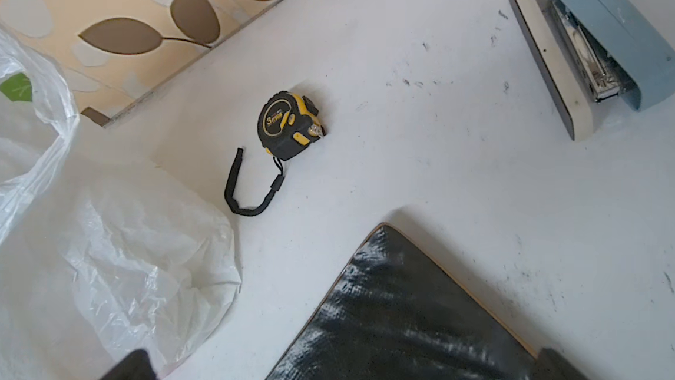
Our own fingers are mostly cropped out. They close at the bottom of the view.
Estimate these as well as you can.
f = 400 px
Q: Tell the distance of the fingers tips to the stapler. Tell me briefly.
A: About 261 mm straight-line.
